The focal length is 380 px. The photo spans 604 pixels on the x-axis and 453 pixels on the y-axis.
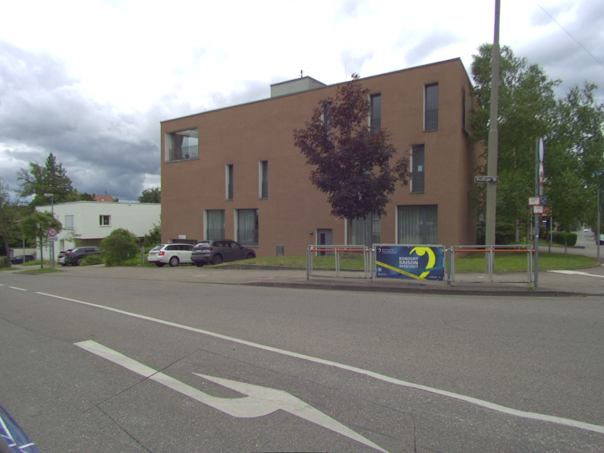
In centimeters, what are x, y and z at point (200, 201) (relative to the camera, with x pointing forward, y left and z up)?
(2893, 786, 192)

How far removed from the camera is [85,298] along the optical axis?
10.7 metres

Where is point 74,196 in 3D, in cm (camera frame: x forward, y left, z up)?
(7373, 4505, 589)

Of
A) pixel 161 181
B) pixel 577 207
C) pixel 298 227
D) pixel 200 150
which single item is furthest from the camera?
pixel 161 181

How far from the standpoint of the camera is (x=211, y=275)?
16.7 metres

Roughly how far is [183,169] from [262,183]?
25.3 feet

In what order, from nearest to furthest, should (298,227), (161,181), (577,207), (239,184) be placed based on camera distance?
(577,207) < (298,227) < (239,184) < (161,181)

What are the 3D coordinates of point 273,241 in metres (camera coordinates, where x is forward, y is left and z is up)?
(25.38, 1.92, -0.99)

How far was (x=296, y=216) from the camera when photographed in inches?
961

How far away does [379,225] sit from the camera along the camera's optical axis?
22.2 meters

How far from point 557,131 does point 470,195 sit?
17.4ft

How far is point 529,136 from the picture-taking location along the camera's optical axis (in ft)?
63.8

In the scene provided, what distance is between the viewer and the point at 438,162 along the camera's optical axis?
1982 cm

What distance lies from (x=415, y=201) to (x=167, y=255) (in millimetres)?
15158

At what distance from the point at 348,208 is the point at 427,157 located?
6.33 metres

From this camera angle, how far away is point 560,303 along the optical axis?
26.3ft

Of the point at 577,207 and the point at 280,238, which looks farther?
the point at 280,238

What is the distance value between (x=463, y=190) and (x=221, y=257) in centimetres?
1388

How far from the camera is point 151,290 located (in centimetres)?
1235

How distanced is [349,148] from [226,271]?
7.82 meters

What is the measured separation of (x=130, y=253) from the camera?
29.6 m

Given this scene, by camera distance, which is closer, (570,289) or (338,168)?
(570,289)

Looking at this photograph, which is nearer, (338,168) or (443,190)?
(338,168)
